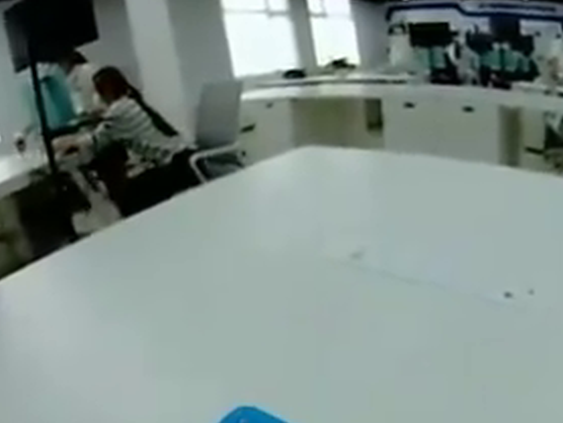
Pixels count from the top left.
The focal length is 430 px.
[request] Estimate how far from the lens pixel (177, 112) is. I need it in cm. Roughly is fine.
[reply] approximately 405 cm
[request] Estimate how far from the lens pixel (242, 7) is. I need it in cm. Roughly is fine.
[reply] approximately 509 cm
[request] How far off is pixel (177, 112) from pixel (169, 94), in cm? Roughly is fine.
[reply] approximately 21 cm
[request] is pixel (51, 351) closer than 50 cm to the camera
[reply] yes
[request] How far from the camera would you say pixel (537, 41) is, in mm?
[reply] approximately 4261 mm
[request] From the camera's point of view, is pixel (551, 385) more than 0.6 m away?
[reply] no
